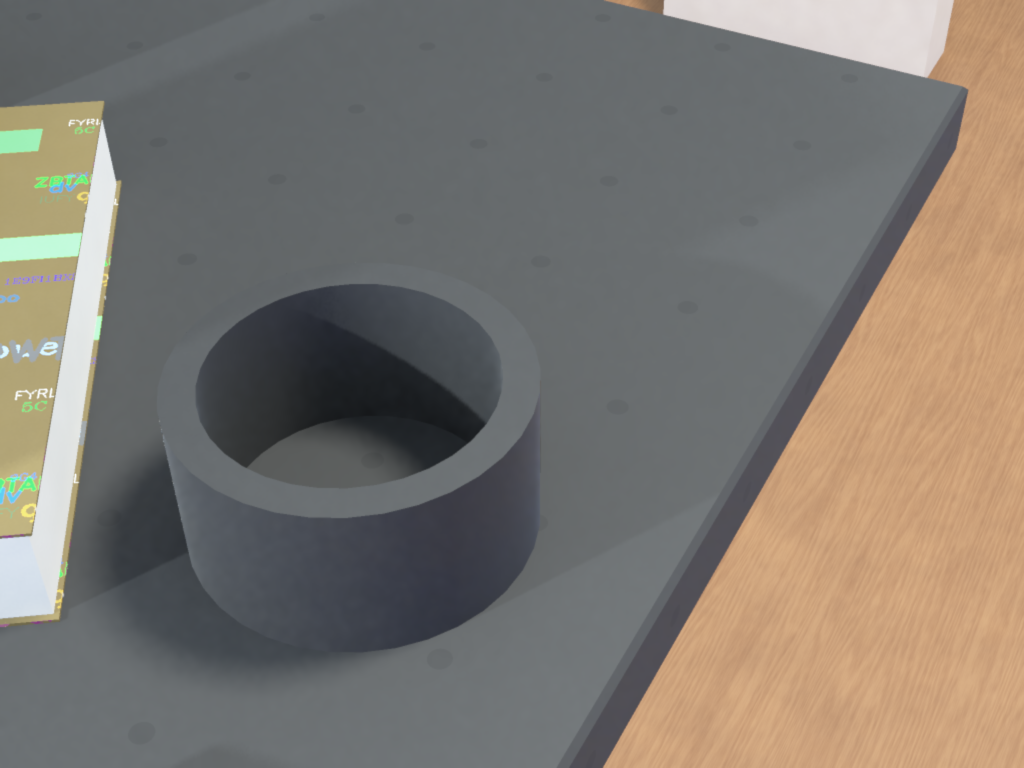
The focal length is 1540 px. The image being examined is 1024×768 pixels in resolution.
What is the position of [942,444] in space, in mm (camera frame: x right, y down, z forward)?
(428, 60, 1529)

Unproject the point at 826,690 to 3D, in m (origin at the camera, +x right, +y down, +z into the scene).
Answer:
(0.267, 0.261, 1.308)

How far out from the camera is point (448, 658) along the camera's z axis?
376mm

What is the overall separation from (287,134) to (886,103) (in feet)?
0.717

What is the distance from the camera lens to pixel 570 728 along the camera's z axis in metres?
0.360

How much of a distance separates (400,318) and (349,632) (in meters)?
0.089

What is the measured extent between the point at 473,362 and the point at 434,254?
3.85 inches

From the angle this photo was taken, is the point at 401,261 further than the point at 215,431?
Yes

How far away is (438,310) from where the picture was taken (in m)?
0.407

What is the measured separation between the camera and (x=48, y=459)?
0.394 meters

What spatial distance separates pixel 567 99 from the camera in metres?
0.568

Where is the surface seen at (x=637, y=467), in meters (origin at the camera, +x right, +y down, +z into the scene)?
(0.035, 0.023, 0.424)

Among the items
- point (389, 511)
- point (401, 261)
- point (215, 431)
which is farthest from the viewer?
point (401, 261)

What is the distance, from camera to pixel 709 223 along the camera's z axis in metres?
0.509

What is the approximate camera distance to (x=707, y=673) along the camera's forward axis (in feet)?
4.339

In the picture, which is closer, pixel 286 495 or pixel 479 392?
pixel 286 495

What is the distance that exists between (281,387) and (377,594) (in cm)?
8.2

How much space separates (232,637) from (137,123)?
246mm

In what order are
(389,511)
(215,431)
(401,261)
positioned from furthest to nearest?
(401,261) → (215,431) → (389,511)

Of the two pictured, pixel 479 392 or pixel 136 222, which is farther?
pixel 136 222

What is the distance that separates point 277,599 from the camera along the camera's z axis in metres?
0.369

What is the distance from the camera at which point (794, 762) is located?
1.255m

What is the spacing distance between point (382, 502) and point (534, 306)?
5.63 inches
